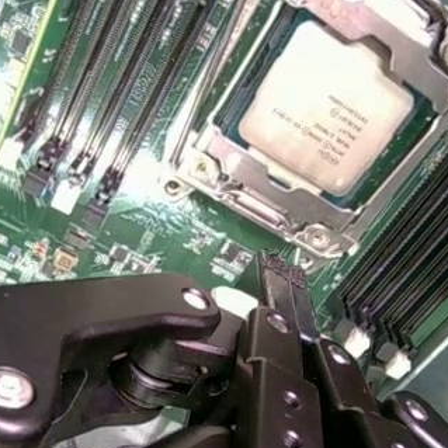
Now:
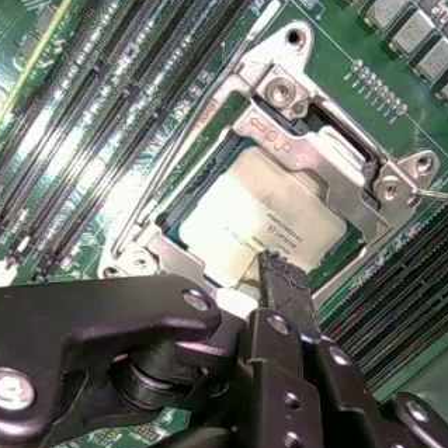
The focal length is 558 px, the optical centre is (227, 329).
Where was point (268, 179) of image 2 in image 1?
[327, 54]
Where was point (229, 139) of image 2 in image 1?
[282, 18]
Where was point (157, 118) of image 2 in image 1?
[205, 6]
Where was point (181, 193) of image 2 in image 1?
[237, 86]
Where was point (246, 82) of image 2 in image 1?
out of view
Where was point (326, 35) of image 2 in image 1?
out of view
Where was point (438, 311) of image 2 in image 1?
out of view
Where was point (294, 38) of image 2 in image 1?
out of view
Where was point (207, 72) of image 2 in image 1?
out of view
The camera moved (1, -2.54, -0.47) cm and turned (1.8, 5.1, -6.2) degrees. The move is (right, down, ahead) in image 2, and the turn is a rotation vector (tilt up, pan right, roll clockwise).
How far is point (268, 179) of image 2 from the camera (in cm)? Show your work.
In image 1: (327, 54)
Lens distortion: small
Without the rotation = (327, 54) rotated by (-1.8, -5.1, 6.2) degrees = (303, 88)
Shift in y = 88 − 179 = -91 px
Pixels from centre = 88 − 329 = -241 px
Depth = (focal length × move down − pixels from centre × move ahead) ÷ shift = (558 × (-2.54) − (-241) × (-0.47)) ÷ (-91) = (-1417.32 − 113.27) ÷ (-91) = -1530.59 ÷ (-91) = 16.8 cm
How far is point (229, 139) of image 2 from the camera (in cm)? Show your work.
In image 1: (282, 18)
Lens distortion: small
Without the rotation = (282, 18) rotated by (-1.8, -5.1, 6.2) degrees = (263, 48)
Shift in y = 48 − 139 = -91 px
Pixels from centre = 48 − 329 = -281 px
Depth = (focal length × move down − pixels from centre × move ahead) ÷ shift = (558 × (-2.54) − (-281) × (-0.47)) ÷ (-91) = (-1417.32 − 132.07) ÷ (-91) = -1549.39 ÷ (-91) = 17.0 cm
